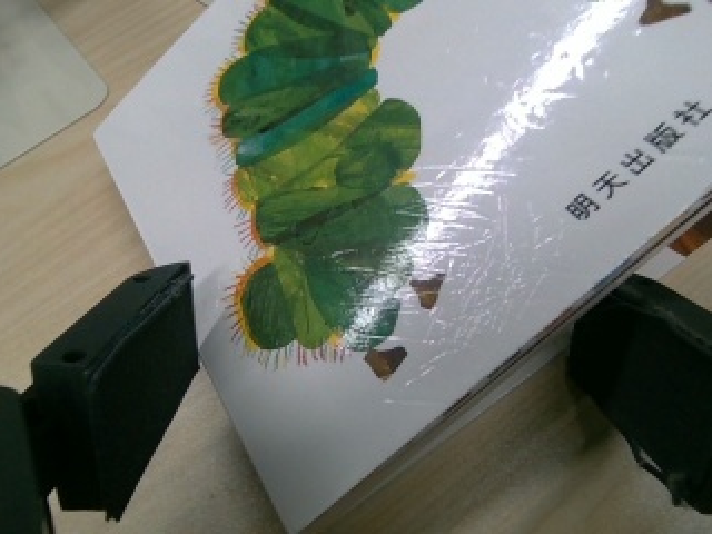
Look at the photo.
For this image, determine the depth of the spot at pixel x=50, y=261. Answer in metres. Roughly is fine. Approximately 0.14 m.
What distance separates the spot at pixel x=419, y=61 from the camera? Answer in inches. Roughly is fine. I'd estimate 4 in.
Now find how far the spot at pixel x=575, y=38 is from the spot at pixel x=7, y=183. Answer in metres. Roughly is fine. ~0.18 m
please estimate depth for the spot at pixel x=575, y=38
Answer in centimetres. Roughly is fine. 8 cm, roughly.
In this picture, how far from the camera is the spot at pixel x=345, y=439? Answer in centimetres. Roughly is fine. About 8 cm.
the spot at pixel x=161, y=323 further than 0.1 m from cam No
